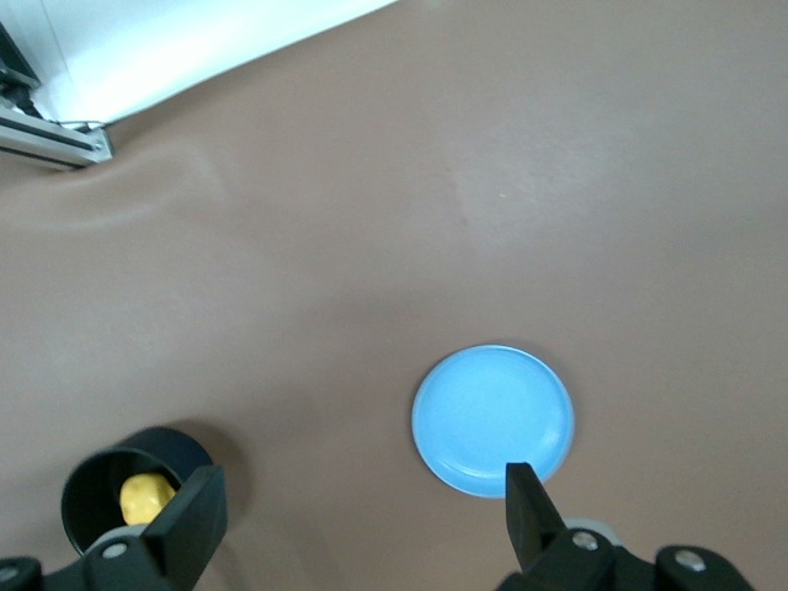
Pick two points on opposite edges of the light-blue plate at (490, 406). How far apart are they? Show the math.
Real span ≈ 19.9 cm
Edges: (417, 449), (565, 390)
Span in the image = √((565 − 417)² + (449 − 390)²) = 159 px
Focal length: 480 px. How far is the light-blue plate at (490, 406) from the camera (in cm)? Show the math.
Depth = focal length × real span ÷ span in the image = 480 × 19.9 ÷ 159 = 60.1 cm
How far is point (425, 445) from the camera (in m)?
0.609
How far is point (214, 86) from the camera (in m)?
0.599
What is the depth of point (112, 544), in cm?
10.4
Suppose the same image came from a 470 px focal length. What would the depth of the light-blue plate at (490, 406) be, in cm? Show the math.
Depth = focal length × real span ÷ span in the image = 470 × 19.9 ÷ 159 = 58.8 cm
